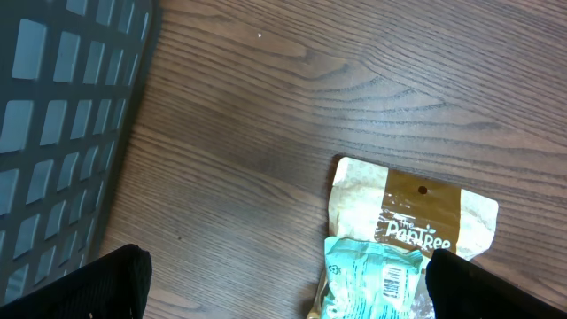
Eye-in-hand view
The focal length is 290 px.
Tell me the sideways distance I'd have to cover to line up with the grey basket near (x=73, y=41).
Left: 109 mm
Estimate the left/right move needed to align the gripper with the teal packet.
Right: 74 mm
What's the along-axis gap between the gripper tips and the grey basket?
About 89 mm
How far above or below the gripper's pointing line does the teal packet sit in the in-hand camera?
Down: 115 mm
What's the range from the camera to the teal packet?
About 236 mm
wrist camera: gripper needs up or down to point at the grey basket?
Up
